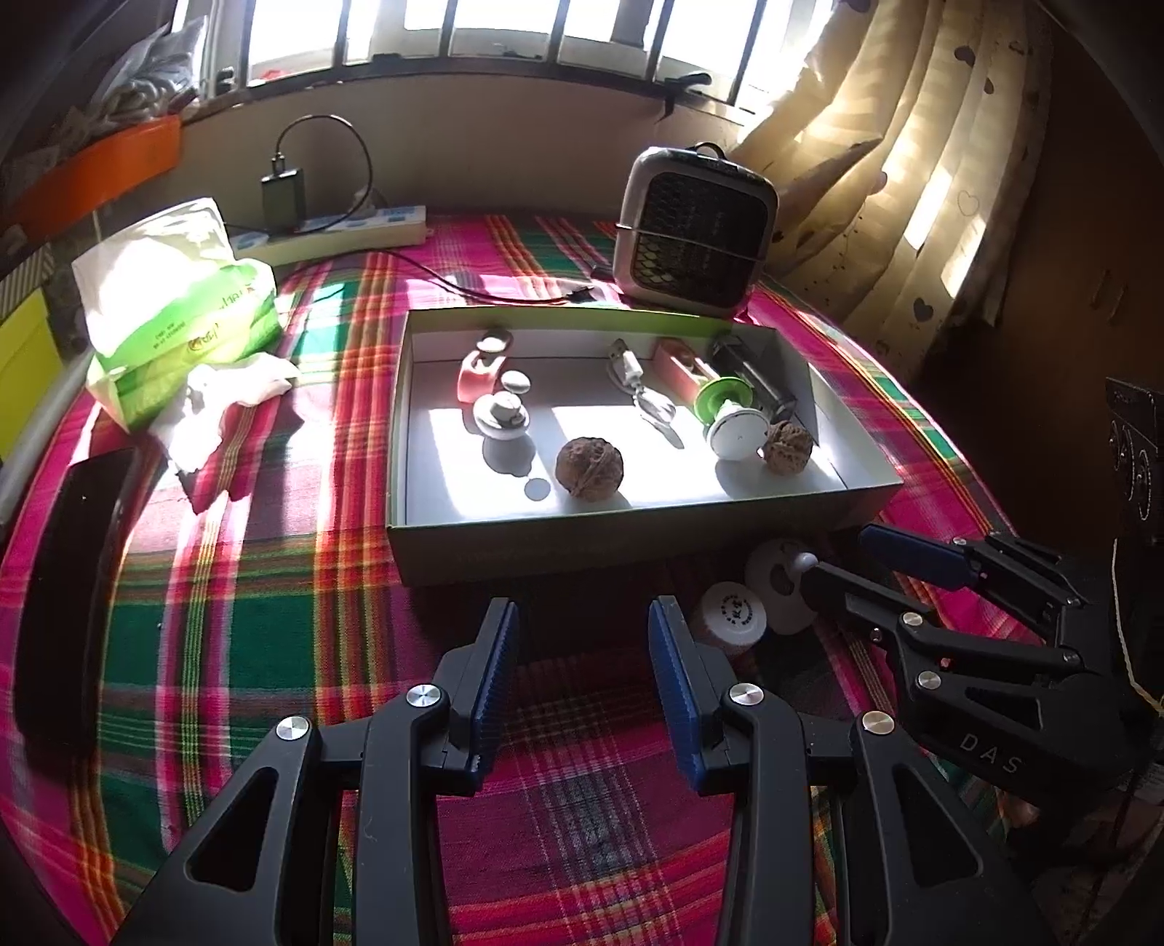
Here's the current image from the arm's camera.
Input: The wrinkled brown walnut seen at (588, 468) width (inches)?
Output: Around 1.1 in.
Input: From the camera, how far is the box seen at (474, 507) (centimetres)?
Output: Around 18.1 cm.
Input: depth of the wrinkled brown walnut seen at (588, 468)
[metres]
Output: Around 0.176 m.
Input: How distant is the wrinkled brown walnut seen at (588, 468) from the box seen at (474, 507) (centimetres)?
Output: Around 4.9 cm.
